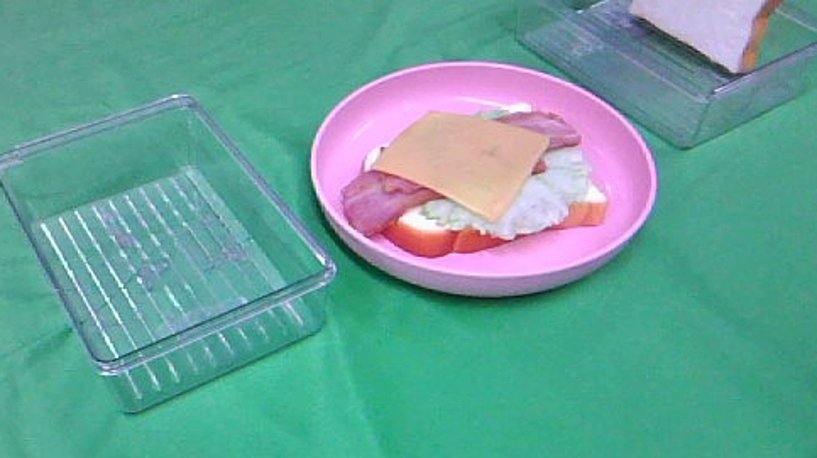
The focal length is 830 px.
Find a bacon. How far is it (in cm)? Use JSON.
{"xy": [379, 196], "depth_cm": 50.9}
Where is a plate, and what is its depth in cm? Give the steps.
Position in the image: (542, 261)
Endpoints: (312, 178), (655, 178)
Span in the image = 655 − 312 = 343 px
Actual span ≈ 20.8 cm
Distance from the camera = focal length × actual span ÷ span in the image = 830 × 20.8 ÷ 343 = 50.3 cm
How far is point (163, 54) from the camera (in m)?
0.66
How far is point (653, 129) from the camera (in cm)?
58.7
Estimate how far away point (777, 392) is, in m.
0.44
